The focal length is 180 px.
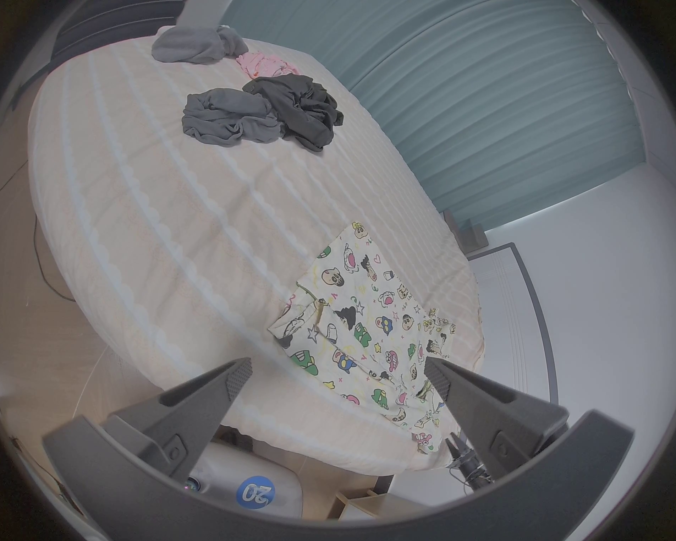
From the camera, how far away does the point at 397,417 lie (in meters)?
0.301

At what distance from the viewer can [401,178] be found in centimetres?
87.0

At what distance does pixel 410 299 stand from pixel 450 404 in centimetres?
45.2

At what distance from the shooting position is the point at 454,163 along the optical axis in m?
1.211

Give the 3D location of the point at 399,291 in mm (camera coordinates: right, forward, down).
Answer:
(160, 469, 54)

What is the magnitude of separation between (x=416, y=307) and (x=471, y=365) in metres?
0.452

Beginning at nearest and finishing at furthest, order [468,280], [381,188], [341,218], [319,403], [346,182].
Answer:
1. [319,403]
2. [341,218]
3. [346,182]
4. [381,188]
5. [468,280]

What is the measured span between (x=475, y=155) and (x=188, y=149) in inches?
68.51

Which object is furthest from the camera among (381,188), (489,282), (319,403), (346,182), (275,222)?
(489,282)

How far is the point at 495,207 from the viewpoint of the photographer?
1307mm

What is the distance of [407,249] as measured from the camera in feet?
1.982

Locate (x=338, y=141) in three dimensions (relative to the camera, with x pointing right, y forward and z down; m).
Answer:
(0.002, 0.526, -0.423)

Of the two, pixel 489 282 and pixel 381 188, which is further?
pixel 489 282

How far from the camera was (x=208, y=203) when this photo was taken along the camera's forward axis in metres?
0.215

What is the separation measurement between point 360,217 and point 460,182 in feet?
4.731

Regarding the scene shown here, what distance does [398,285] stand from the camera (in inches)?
18.54

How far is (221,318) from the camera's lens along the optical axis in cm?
19.1

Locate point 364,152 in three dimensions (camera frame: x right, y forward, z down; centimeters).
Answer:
(10.3, 64.1, -46.0)

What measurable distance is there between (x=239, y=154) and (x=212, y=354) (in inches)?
12.53

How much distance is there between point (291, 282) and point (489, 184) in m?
1.799

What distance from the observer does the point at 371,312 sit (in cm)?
37.7

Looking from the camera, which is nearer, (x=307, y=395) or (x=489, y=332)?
(x=307, y=395)
